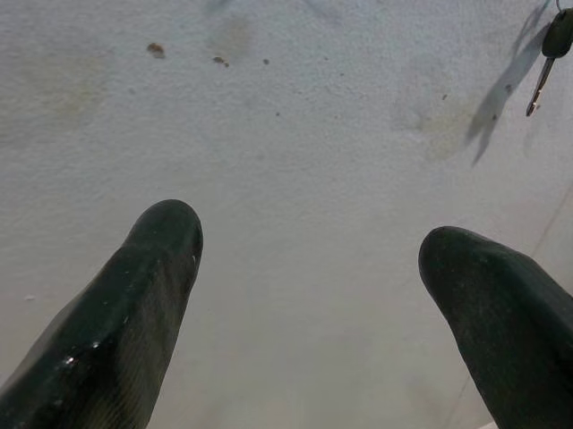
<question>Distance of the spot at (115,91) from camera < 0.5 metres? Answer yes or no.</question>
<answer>yes</answer>
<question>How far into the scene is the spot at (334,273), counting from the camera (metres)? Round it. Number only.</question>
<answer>0.34</answer>
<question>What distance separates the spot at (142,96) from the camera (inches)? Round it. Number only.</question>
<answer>8</answer>
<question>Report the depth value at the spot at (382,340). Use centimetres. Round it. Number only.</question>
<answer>44</answer>
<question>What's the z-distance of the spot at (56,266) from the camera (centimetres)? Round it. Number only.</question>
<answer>23</answer>
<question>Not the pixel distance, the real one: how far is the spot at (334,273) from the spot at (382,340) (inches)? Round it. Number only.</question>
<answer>6</answer>
